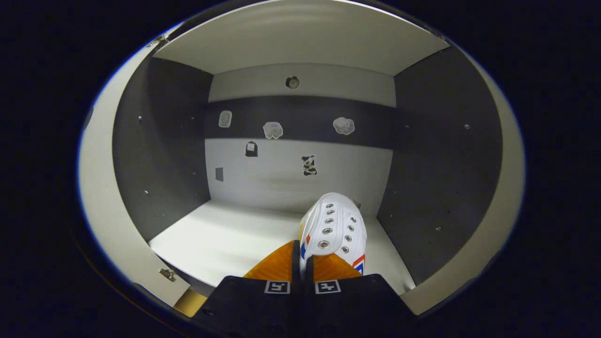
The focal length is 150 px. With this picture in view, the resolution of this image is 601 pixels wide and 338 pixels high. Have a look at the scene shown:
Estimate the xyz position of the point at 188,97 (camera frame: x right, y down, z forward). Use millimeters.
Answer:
(-277, -211, 249)

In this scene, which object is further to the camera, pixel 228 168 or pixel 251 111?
pixel 228 168

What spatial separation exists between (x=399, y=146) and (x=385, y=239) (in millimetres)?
238

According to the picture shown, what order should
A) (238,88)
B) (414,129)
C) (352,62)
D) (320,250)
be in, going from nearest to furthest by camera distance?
(320,250), (414,129), (352,62), (238,88)

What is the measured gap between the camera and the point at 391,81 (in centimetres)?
27.0

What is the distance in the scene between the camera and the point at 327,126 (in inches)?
12.85

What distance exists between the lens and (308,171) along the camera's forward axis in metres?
0.36

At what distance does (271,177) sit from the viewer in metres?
0.37

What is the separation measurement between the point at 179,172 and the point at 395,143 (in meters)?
0.52

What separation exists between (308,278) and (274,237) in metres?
0.23

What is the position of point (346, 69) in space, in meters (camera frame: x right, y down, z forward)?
(0.114, -0.295, 0.282)

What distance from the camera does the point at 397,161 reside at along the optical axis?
0.29 meters

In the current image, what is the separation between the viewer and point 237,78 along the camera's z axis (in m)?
0.31

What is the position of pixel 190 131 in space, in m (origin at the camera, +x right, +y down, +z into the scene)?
(-0.280, -0.119, 0.292)

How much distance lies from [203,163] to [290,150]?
0.26m

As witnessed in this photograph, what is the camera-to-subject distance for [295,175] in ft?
1.19

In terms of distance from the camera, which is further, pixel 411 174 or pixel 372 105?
pixel 372 105

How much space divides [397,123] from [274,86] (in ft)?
1.03

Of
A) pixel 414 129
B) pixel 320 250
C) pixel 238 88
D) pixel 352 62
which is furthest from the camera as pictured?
pixel 238 88

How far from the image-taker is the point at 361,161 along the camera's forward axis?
0.34 meters

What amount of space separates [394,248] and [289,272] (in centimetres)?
26.8

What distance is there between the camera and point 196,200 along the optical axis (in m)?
0.34

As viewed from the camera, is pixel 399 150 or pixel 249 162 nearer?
pixel 399 150
